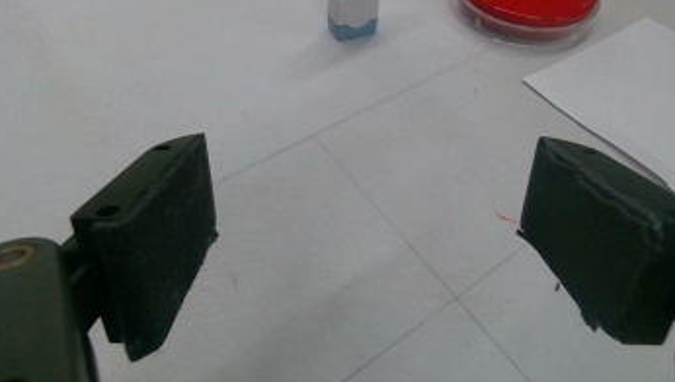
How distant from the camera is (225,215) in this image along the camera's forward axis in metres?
0.164

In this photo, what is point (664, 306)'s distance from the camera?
2.79 inches

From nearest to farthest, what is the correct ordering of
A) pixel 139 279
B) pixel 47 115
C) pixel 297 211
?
pixel 139 279, pixel 297 211, pixel 47 115

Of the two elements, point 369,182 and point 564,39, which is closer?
point 369,182

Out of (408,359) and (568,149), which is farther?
(408,359)

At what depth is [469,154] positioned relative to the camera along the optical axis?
183mm

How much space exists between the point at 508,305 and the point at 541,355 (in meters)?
0.019

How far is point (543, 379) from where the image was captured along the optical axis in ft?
0.429

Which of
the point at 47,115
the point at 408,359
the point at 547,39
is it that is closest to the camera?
the point at 408,359

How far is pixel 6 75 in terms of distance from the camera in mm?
209

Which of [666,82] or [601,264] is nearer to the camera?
[601,264]

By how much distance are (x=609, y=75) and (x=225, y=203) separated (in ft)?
0.655

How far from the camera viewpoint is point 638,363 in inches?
5.27

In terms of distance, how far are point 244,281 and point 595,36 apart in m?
0.229

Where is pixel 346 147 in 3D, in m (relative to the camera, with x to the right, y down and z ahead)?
(0.004, -0.019, 0.185)

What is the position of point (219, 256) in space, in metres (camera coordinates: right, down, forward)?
(-0.043, 0.024, 0.154)

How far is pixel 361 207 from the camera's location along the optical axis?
16.7 cm

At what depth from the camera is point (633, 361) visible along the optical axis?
134 millimetres

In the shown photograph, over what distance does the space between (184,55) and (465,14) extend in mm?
156

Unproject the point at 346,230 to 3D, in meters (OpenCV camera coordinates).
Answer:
(0.003, 0.015, 0.161)

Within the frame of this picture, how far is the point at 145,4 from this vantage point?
9.66 inches

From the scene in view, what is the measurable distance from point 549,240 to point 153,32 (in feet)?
0.732

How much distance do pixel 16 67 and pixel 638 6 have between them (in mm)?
345
